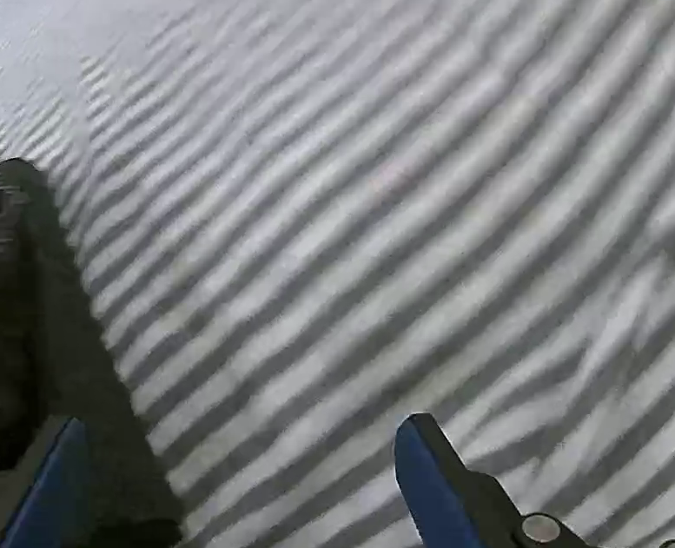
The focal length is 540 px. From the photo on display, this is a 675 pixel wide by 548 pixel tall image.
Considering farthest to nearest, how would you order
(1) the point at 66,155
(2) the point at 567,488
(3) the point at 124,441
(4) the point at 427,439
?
1. (1) the point at 66,155
2. (3) the point at 124,441
3. (2) the point at 567,488
4. (4) the point at 427,439

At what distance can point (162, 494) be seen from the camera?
17.6 cm

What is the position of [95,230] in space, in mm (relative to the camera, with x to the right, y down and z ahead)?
(-116, -21, 239)

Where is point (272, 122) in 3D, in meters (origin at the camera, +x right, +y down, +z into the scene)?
(-0.026, -0.064, 0.221)

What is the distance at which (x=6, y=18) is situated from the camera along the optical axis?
46.4 cm

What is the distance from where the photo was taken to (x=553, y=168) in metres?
0.169

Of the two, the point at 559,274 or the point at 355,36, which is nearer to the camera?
the point at 559,274

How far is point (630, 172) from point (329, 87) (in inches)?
4.93

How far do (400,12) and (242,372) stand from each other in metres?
0.167

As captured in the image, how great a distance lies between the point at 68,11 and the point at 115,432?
375 millimetres

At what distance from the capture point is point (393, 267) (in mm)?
177

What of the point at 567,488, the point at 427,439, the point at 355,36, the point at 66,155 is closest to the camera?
the point at 427,439

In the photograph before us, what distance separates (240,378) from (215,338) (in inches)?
0.75

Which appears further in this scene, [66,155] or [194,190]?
[66,155]

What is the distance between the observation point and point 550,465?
13.9 cm

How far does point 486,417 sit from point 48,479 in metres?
0.120

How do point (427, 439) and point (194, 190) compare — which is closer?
point (427, 439)

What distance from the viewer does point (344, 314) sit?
0.178 m

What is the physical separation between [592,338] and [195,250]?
15.1cm

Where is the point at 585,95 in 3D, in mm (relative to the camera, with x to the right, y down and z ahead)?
(92, -63, 172)

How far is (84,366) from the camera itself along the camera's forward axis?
20.4 cm

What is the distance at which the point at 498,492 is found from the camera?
8.5 centimetres

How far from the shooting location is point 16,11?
1.507ft
